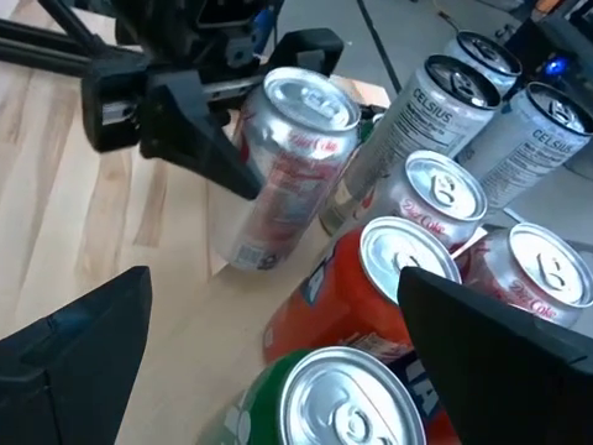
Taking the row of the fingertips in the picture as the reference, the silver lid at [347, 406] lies below it.
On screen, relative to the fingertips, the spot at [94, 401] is lower.
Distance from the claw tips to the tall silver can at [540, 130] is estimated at 25.2 centimeters.
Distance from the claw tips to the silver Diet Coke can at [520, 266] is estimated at 16.9 centimeters.
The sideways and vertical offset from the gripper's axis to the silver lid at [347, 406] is 2.3 centimeters to the right and 5.0 centimeters down.
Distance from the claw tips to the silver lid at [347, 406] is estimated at 5.6 centimeters.
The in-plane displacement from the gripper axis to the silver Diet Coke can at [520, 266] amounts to 13.4 centimeters to the right and 4.3 centimeters down.
